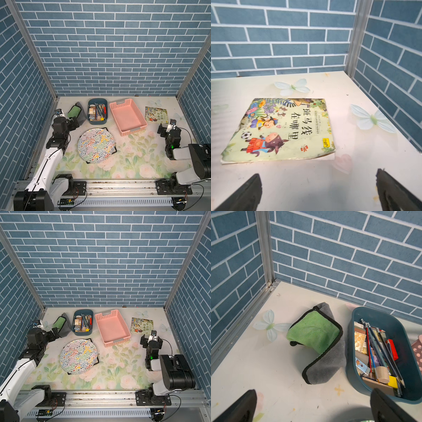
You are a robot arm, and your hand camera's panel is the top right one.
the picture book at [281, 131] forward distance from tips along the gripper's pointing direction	5 in
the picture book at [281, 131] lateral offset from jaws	Left 3 in
